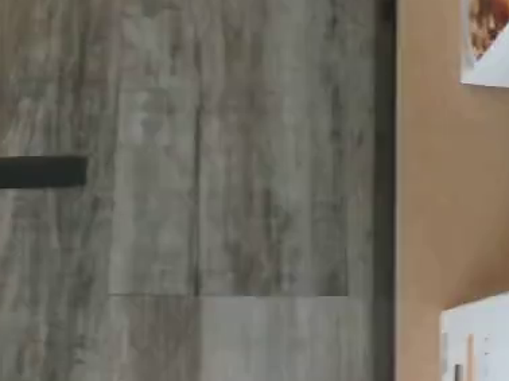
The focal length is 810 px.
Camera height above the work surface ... 391 millimetres
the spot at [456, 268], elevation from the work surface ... 0 millimetres
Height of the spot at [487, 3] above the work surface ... 55 millimetres
